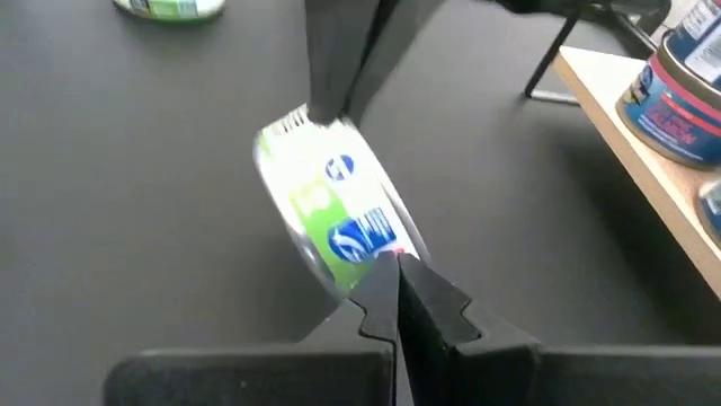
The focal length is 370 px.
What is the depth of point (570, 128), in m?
0.31
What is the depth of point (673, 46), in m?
0.21
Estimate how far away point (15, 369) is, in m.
0.13
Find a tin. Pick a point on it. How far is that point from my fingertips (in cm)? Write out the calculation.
Where the fingertips would meet: pixel (399, 267), depth: about 10.9 cm
Tin: pixel (334, 195), depth: about 11.5 cm
Forward = object depth - fingertip depth = 11.5 - 10.9 = 0.6 cm
Right of the fingertips: about -2.0 cm
Down from the fingertips: about -2.2 cm
Distance = sqrt(forward^2 + right^2 + down^2) = sqrt(0.6^2 + (-2.0)^2 + (-2.2)^2) = 3.0 cm
